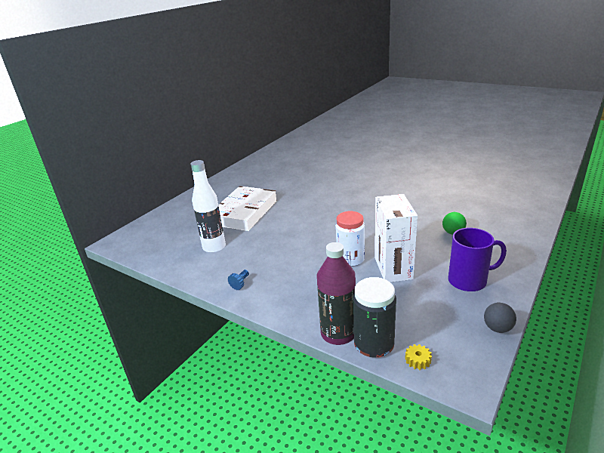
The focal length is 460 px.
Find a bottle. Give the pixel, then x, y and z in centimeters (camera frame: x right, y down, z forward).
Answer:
(336, 297), at (6.0, 12.3, 79.5)

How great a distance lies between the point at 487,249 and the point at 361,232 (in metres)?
0.262

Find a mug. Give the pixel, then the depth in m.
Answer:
(473, 260), 0.915 m

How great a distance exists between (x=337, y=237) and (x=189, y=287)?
1.162ft

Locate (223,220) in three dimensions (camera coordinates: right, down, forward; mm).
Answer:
(-213, -17, 1247)

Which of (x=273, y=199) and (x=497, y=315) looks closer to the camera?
(x=497, y=315)

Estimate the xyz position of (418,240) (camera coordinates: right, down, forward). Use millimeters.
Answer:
(289, 35, 1133)

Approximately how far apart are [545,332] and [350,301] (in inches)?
46.89

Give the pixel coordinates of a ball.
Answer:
(454, 222)

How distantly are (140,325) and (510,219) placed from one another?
1.130m

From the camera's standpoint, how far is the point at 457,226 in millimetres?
1109

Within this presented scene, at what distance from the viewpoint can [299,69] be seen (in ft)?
6.024

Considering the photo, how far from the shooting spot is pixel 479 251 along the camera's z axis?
35.59 inches

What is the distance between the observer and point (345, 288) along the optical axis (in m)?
0.789

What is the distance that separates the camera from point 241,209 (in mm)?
1269

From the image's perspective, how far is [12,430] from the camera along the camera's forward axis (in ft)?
4.809

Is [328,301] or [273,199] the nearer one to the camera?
[328,301]

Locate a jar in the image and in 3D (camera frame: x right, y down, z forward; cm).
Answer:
[374, 317], at (12.2, 15.2, 76.5)

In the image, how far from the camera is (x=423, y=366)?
788 mm

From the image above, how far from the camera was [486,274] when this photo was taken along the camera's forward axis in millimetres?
946
